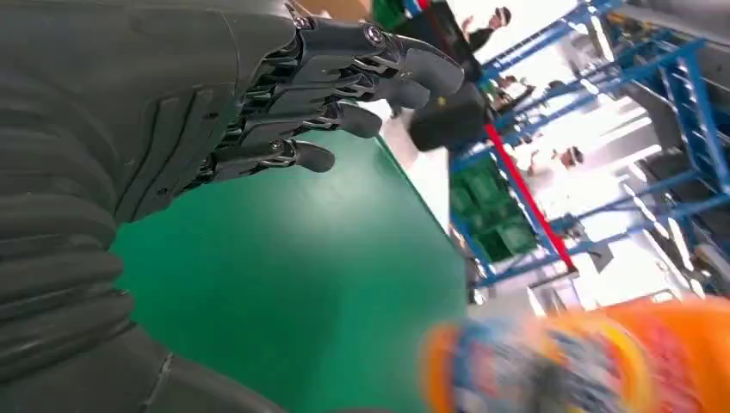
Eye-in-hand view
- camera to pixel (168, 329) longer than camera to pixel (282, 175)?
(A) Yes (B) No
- B
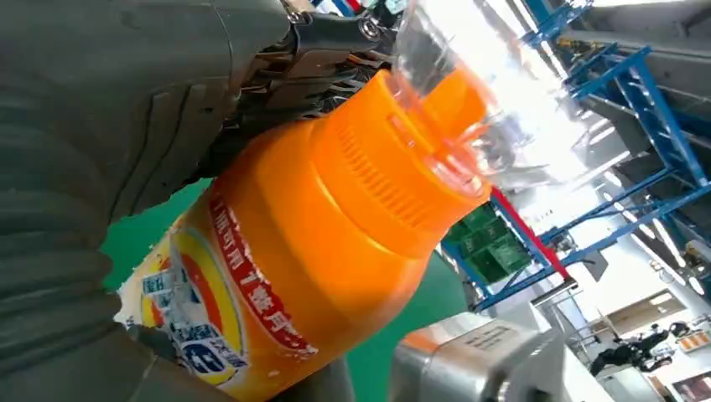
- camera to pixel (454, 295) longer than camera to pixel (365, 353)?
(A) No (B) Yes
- B
